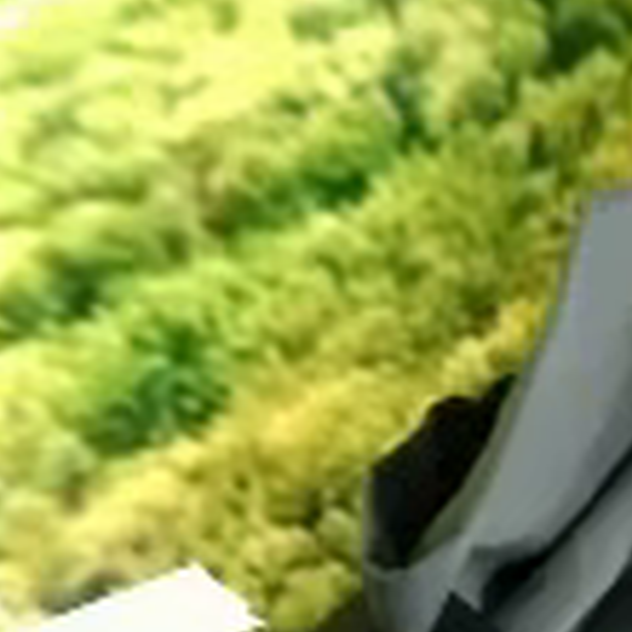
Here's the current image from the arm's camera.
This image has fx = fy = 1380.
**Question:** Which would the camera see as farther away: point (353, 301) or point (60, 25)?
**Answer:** point (353, 301)

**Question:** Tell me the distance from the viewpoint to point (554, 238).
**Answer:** 0.226m

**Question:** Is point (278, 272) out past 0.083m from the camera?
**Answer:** yep

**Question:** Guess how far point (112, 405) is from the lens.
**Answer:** 0.200m

